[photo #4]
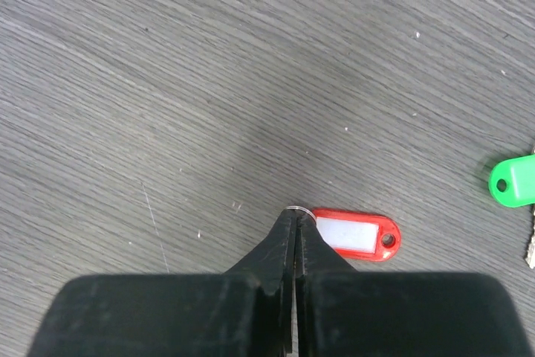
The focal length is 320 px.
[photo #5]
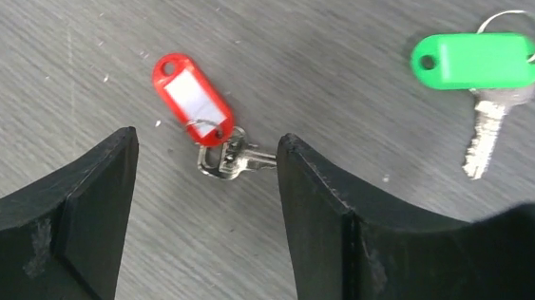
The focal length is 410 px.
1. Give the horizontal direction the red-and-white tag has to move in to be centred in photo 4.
left
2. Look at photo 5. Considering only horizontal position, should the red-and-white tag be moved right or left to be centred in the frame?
right
